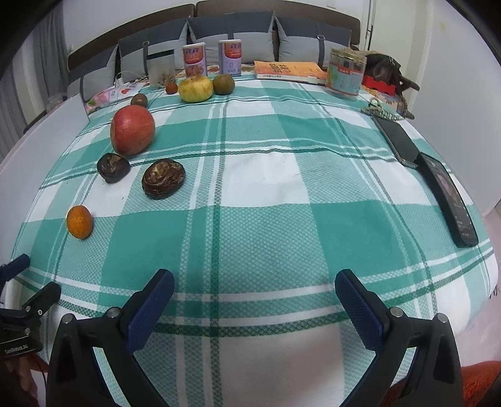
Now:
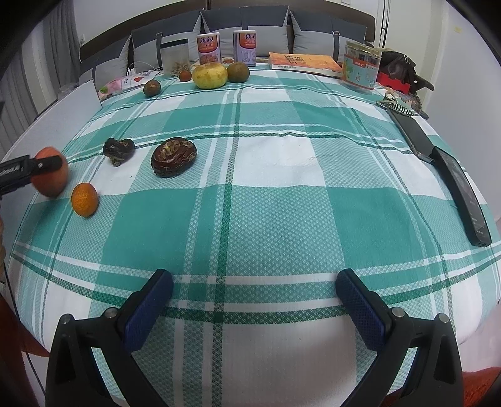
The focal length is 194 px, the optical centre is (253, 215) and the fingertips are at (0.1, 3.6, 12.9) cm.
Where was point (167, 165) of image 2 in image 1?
[158, 188]
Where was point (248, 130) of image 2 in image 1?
[234, 147]
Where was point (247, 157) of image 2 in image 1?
[233, 177]
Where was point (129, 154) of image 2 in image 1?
[120, 173]
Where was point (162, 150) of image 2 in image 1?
[152, 173]
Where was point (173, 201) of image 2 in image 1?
[164, 223]
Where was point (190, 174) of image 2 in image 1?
[180, 196]
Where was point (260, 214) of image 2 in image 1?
[247, 234]
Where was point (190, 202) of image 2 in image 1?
[181, 224]
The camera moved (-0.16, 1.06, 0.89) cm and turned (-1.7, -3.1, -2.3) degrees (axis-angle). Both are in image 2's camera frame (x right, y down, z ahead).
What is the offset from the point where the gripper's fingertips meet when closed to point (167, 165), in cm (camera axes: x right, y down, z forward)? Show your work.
In image 1: (158, 188)
Lens distortion: too large to triangulate
Depth by eye ≈ 14.9 cm
Right of the camera ≈ -7.3 cm
Down from the camera ≈ -4.2 cm
From the fingertips = (right, down, depth) - fingertips = (-7.3, -4.2, 14.9) - (0.1, 3.6, 12.9) = (-7.4, -7.8, 2.0) cm
Would closing now pinch that exact spot? no
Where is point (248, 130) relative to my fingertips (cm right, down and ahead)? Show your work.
In image 1: (234, 147)
Lens distortion: too large to triangulate
Depth by eye ≈ 20.2 cm
Right of the camera ≈ -0.6 cm
Down from the camera ≈ -9.5 cm
From the fingertips = (right, down, depth) - fingertips = (-0.6, -9.5, 20.2) - (0.1, 3.6, 12.9) = (-0.7, -13.1, 7.3) cm
Would closing now pinch that exact spot? no
